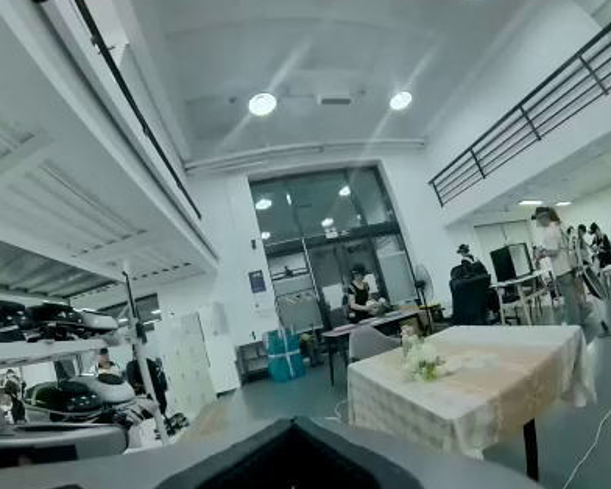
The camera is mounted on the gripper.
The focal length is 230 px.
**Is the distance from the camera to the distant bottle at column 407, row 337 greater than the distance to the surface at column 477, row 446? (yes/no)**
yes

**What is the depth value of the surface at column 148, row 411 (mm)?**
1016

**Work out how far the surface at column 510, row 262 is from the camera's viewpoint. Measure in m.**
2.673

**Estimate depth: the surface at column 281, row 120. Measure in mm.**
5106

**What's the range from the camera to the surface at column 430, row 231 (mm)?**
5789

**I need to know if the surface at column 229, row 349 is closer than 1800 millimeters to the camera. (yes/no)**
no

